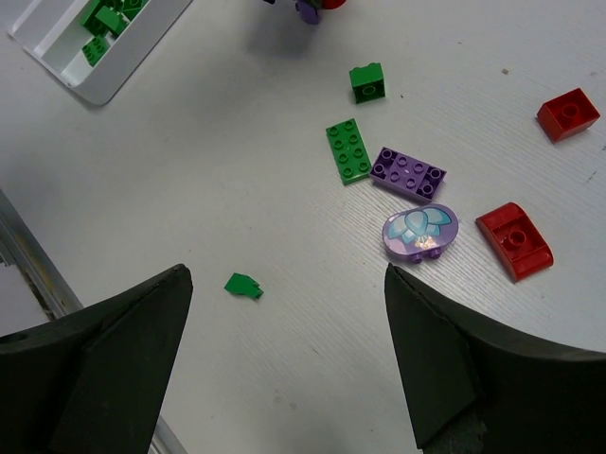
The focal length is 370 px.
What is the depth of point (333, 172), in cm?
38.1
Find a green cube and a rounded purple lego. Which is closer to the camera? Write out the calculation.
Green cube: at (366, 82), depth ≈ 36.1 cm
Rounded purple lego: at (420, 231), depth ≈ 31.4 cm
Comparison: 31.4 < 36.1
Answer: rounded purple lego
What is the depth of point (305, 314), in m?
0.354
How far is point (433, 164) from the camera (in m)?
0.356
